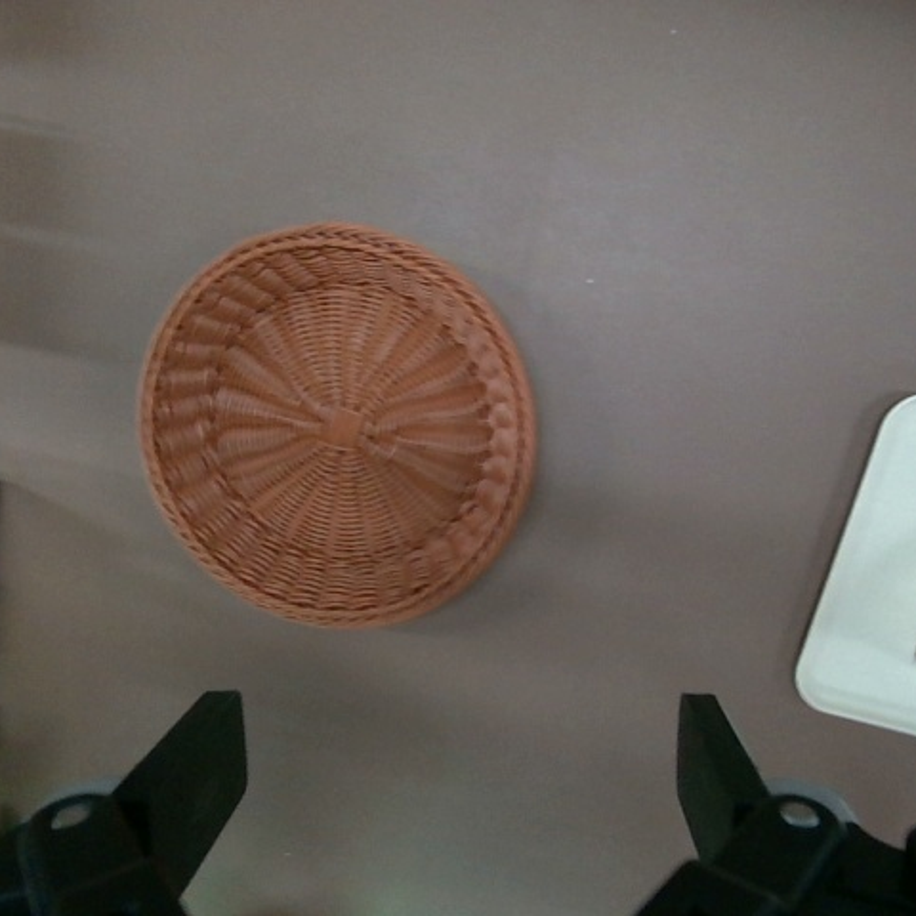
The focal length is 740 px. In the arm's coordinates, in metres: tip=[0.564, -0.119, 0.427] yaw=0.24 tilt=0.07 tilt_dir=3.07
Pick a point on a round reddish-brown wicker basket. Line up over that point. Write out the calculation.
Round reddish-brown wicker basket: pixel (336, 405)
Spot straight below the gripper: (534, 465)
Gap right in the image ≈ -0.152 m
Gap up in the image ≈ 0.042 m
Image right, in the arm's axes = (cos(yaw), sin(yaw)) = (cos(0.24), sin(0.24)) = (0.971, 0.238)
Image up, in the arm's axes = (-sin(yaw), cos(yaw)) = (-0.238, 0.971)
Move = gap right × image right + gap up × image up = -0.152 × (0.971, 0.238) + 0.042 × (-0.238, 0.971) = (-0.158, 0.005) m
Target = tip + move = (0.564, -0.119) + (-0.158, 0.005) = (0.406, -0.114) m
Length of the move = √((-0.158)² + 0.005²) = 0.158 m
Lined up to begin with (within 0.02 m)? 0.158 ≥ 0.02, so no
